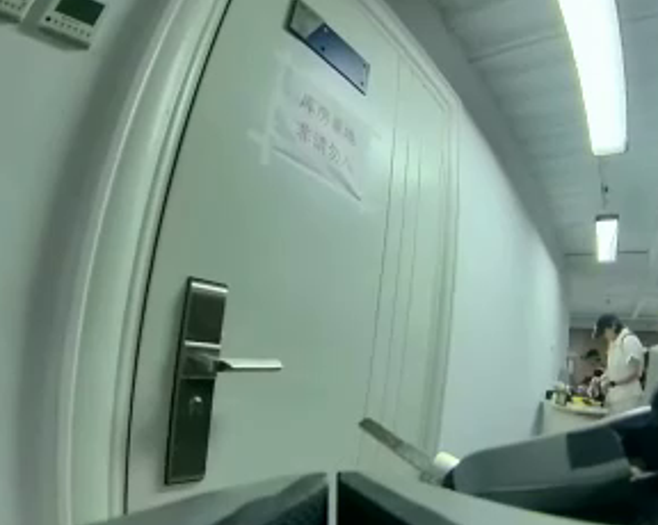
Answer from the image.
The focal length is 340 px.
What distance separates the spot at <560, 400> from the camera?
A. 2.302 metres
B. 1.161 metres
A
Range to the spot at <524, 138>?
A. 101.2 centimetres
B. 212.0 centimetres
B
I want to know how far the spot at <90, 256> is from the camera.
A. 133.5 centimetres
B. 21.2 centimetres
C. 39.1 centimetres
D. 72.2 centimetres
C
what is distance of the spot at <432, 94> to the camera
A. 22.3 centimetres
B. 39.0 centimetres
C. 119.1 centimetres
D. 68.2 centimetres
C
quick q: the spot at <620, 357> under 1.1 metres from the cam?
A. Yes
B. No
B
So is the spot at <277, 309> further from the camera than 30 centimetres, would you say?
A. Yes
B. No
A
